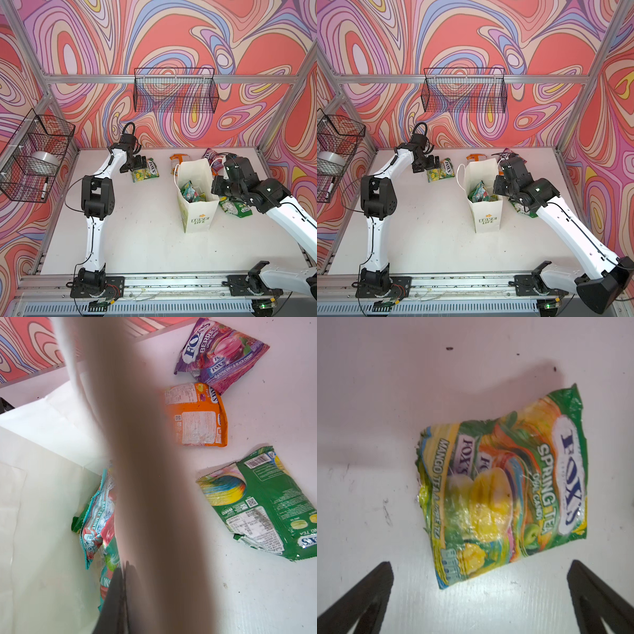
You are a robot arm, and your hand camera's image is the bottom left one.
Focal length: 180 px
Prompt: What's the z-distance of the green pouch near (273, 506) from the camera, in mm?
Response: ~304 millimeters

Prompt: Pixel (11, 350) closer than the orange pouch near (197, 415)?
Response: no

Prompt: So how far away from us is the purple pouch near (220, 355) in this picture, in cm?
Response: ~36.2 centimeters

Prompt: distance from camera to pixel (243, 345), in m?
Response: ~0.368 meters

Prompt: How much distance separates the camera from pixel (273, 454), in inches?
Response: ~13.6 inches

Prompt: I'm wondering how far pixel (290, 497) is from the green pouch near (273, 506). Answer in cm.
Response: ~2.7 centimeters

